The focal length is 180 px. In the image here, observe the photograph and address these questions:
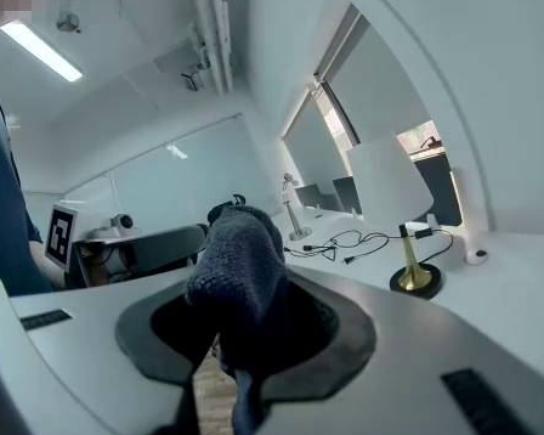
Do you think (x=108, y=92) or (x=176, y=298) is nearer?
(x=176, y=298)

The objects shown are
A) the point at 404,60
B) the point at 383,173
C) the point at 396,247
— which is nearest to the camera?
the point at 383,173

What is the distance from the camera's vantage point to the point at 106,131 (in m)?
2.150

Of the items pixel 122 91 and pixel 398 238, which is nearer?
pixel 398 238

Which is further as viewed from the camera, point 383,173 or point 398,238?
point 398,238

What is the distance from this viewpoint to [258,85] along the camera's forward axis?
1956mm

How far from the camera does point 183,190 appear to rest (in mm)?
2489

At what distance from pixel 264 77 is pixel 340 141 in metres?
1.141

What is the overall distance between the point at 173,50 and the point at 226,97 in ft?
3.938

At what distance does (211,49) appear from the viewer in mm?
1408

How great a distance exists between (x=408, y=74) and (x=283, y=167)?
87.76 inches

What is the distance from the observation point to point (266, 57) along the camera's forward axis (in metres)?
1.299

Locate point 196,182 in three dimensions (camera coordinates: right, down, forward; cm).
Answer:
(-110.1, -47.6, 249.7)

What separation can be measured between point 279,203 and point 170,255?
254.2 centimetres

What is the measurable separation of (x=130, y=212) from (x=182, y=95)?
80.59 inches

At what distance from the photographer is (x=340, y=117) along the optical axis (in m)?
1.154

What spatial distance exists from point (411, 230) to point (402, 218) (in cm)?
47.0

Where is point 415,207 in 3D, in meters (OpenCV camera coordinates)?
(0.275, -0.008, 0.313)

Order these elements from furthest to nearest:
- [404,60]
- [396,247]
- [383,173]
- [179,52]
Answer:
1. [179,52]
2. [396,247]
3. [404,60]
4. [383,173]

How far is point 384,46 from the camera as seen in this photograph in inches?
21.82

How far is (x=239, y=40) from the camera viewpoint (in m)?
1.691

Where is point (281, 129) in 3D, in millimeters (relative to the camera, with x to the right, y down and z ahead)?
(131, -1101, 2144)

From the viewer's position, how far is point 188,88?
2239 mm
